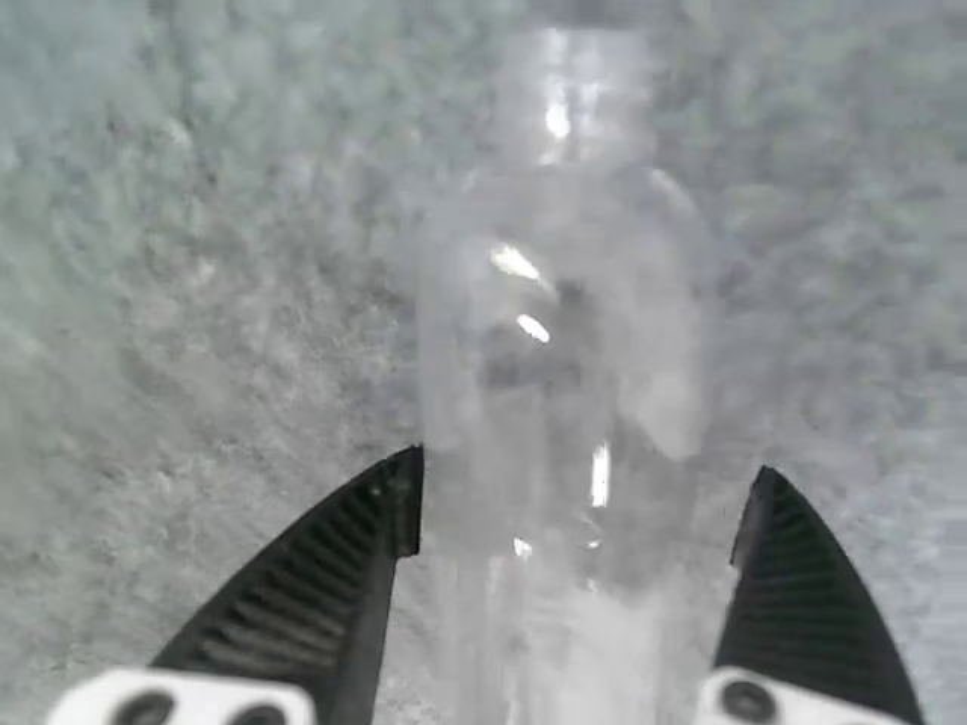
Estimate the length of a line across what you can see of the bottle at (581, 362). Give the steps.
Physical span ≈ 5.1 cm
Endpoints: (420, 362), (700, 362)
Span in pixels = 700 - 420 = 280 px
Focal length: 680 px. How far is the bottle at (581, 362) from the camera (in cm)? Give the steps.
Depth = focal length * physical span / span in pixels = 680 * 5.1 / 280 = 12.4 cm
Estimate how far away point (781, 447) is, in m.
0.14
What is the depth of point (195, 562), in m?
0.14
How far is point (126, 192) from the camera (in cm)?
11.3
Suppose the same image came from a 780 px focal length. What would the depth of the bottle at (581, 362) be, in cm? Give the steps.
Depth = focal length * physical span / span in pixels = 780 * 5.1 / 280 = 14.2 cm
